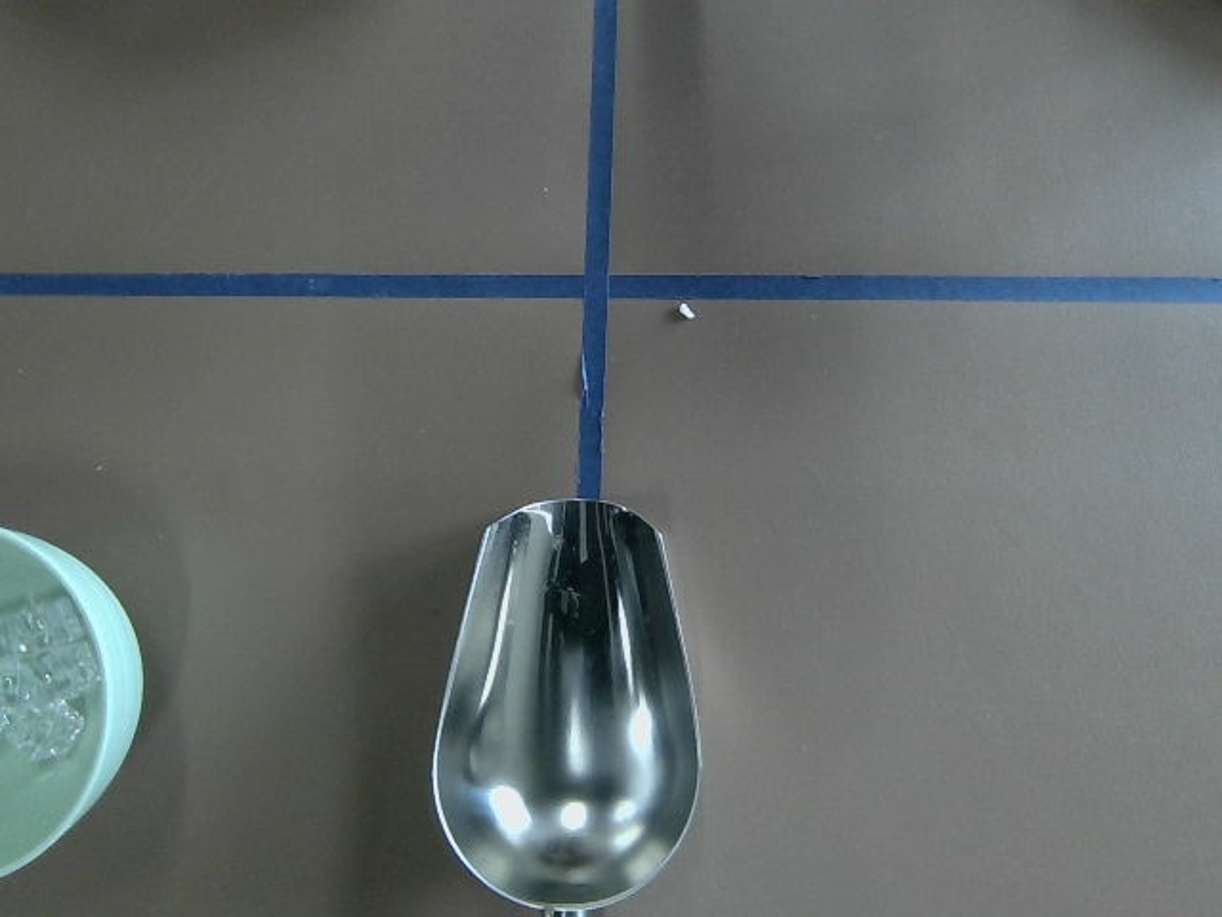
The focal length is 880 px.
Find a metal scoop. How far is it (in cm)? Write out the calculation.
Position in the image: (566, 755)
Edges: (443, 708), (694, 708)
Size in pixels = 694 − 443 = 251 px
Actual size ≈ 9.3 cm
Distance = focal length × actual size / size in pixels = 880 × 9.3 / 251 = 32.6 cm
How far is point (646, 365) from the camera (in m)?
0.37
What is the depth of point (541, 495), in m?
0.37
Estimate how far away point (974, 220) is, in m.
0.36
